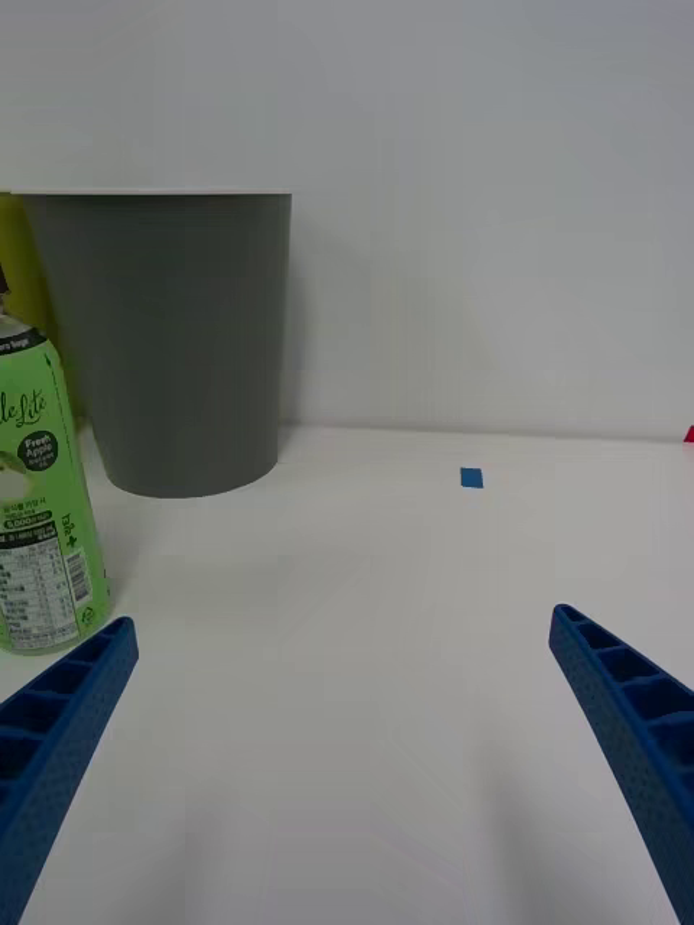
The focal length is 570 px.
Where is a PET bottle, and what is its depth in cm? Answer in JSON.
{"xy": [41, 506], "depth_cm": 27.1}
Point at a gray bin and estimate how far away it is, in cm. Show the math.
Location: (166, 341)
Opposite edges: (64, 346), (282, 346)
Apparent size = 282 - 64 = 218 px
True size ≈ 16.7 cm
Depth = focal length * true size / apparent size = 570 * 16.7 / 218 = 43.7 cm
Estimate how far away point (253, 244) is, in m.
0.40
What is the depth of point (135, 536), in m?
0.41
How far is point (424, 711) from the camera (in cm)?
27.5
